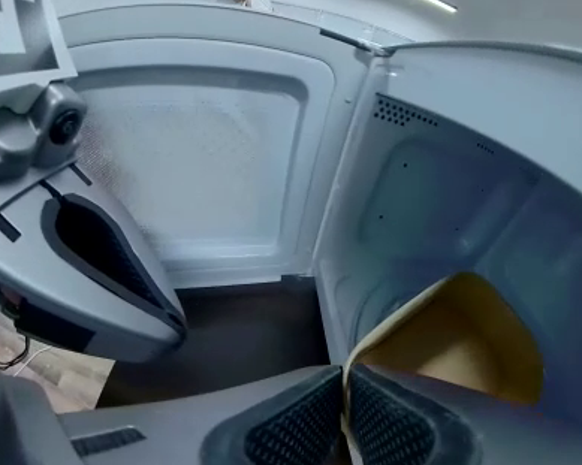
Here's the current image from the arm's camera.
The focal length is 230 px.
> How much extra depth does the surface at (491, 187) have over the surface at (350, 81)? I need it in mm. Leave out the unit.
65
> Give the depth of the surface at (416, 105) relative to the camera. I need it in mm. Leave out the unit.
93
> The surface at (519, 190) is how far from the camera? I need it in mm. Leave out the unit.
195
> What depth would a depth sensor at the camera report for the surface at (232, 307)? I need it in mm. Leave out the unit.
246
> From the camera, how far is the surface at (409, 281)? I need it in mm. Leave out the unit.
234
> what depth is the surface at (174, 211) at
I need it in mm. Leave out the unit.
202
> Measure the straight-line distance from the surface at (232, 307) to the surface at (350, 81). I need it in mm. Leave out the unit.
241
